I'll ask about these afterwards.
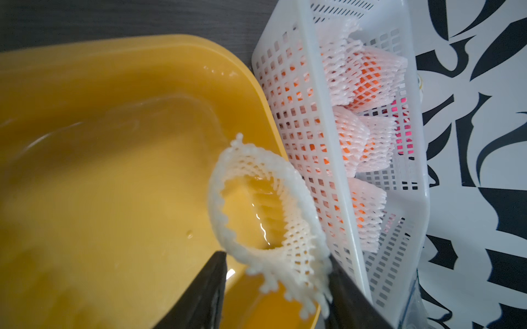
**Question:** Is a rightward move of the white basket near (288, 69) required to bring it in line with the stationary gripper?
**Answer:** nope

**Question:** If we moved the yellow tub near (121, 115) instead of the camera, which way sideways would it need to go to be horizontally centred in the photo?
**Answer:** right

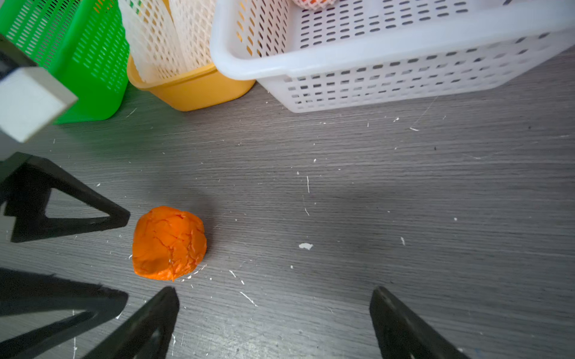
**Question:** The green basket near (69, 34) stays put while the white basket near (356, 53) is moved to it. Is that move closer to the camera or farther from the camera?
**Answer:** farther

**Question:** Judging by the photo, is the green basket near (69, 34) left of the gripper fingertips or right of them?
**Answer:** left

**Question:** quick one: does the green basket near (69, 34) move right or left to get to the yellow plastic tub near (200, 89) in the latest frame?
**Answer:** right

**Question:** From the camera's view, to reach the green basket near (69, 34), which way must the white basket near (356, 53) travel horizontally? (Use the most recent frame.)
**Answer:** left

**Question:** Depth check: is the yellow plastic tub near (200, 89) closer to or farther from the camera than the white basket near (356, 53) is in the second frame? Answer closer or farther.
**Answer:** farther

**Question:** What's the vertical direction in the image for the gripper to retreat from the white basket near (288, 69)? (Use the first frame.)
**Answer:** down

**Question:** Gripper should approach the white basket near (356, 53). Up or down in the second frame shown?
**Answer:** up

